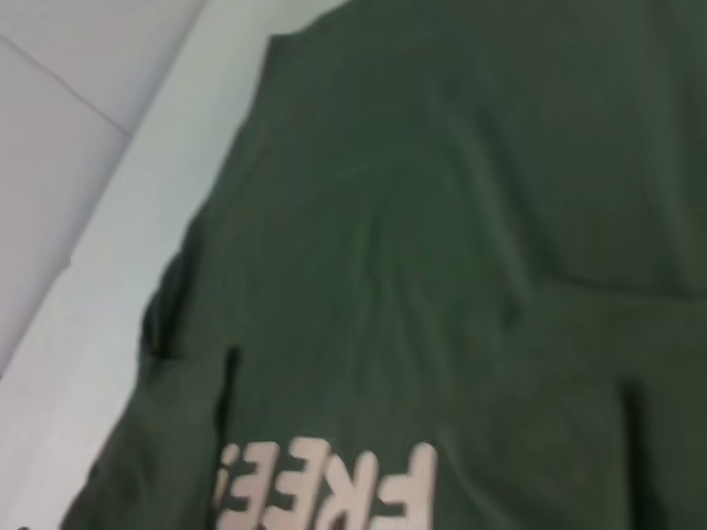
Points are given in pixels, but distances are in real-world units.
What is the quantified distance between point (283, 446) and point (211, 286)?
0.20 m

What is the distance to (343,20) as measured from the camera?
26.74 inches

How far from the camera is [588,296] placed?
0.30 metres

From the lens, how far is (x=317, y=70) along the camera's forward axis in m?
0.66

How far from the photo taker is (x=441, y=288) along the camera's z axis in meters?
0.38

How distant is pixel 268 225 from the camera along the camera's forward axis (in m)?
0.56

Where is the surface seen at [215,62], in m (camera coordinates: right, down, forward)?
(-0.192, -0.274, 0.899)

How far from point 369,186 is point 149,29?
0.71 m

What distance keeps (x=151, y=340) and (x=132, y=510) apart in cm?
14.7

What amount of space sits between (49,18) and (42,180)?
22.6 centimetres

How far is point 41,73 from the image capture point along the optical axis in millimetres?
912

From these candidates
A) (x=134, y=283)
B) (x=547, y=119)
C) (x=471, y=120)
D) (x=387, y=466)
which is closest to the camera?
(x=387, y=466)

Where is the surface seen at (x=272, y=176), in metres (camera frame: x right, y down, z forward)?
(-0.079, -0.082, 0.601)

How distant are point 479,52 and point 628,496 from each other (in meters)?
0.33

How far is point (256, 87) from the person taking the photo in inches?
29.27

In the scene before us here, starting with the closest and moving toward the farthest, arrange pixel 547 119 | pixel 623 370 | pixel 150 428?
pixel 623 370, pixel 547 119, pixel 150 428

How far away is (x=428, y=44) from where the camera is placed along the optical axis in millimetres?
536

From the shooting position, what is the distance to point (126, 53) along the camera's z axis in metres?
1.00

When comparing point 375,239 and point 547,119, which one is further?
point 375,239

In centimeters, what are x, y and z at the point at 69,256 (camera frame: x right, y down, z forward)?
(-39.5, -1.5, 91.6)

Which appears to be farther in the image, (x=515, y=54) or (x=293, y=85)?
(x=293, y=85)

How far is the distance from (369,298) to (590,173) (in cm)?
15.0
